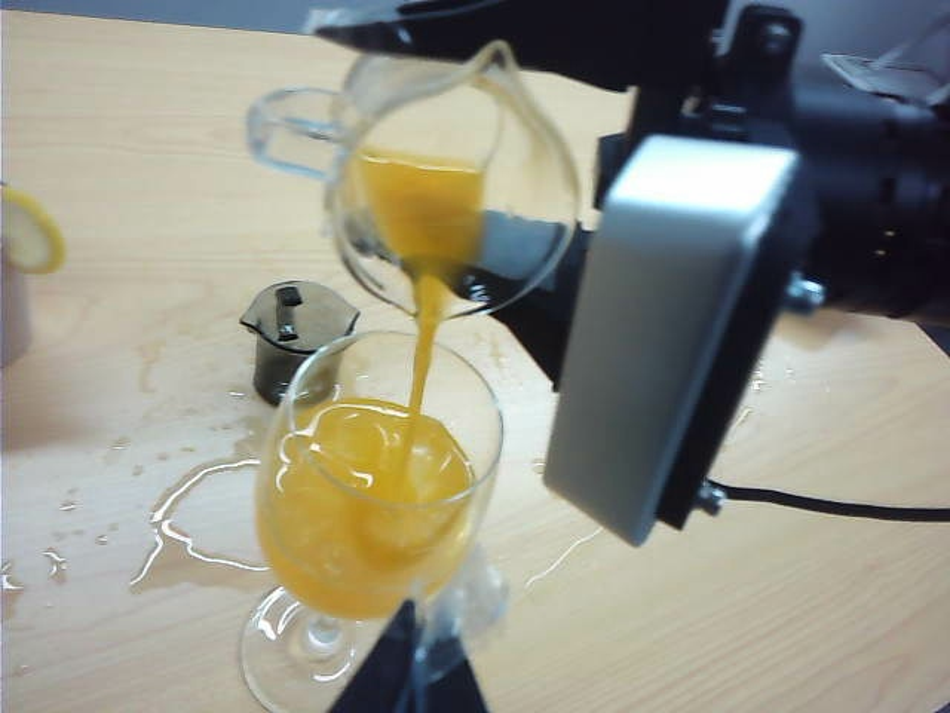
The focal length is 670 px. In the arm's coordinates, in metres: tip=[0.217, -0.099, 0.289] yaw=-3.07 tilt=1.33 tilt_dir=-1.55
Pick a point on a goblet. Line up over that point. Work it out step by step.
Goblet: at (379, 492)
Where the gripper would land: below the image
Error right in the image ≈ -0.006 m
Error up in the image ≈ 0.091 m
Image right, in the arm's axes = (cos(yaw), sin(yaw)) = (cos(-3.07), sin(-3.07)) = (-0.997, -0.072)
Image up, in the arm's axes = (-sin(yaw), cos(yaw)) = (0.072, -0.997)
Move = error right × image right + error up × image up = -0.006 × (-0.997, -0.072) + 0.091 × (0.072, -0.997) = (0.013, -0.090) m
Target = tip + move = (0.217, -0.099) + (0.013, -0.090) = (0.230, -0.189) m
Distance to move = √(0.013² + (-0.090)²) = 0.091 m
Lined up before moving (within 0.02 m)? 0.091 ≥ 0.02, so no
